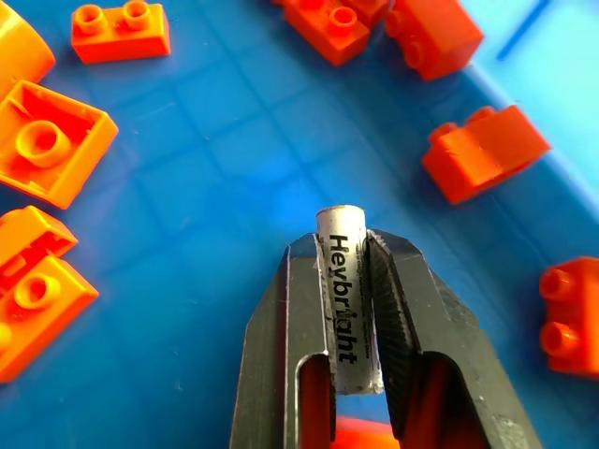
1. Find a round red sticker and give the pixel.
I can't see the round red sticker here.
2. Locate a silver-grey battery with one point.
(345, 298)
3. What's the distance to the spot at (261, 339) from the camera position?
About 6.5 cm from the camera.
